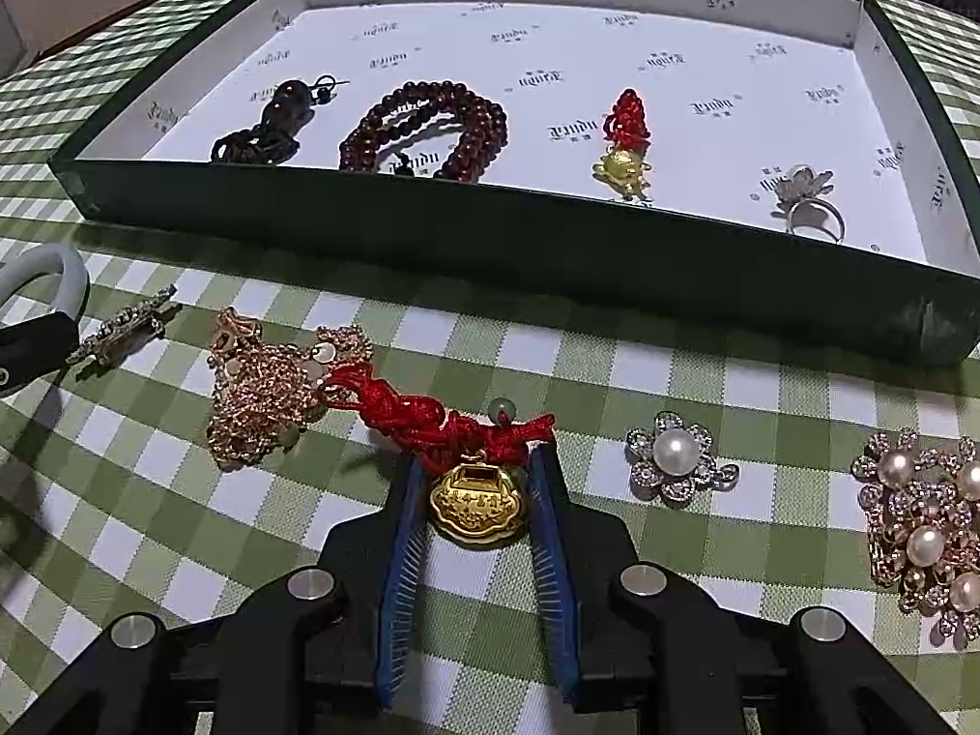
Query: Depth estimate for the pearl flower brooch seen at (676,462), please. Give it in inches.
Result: 4.8 inches.
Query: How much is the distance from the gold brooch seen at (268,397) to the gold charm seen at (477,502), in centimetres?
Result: 6.3 centimetres.
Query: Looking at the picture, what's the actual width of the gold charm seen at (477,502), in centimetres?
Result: 1.9 centimetres.
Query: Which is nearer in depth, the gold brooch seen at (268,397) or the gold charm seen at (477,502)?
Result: The gold charm.
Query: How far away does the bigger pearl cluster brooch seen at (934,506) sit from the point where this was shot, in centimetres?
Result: 10.1 centimetres.
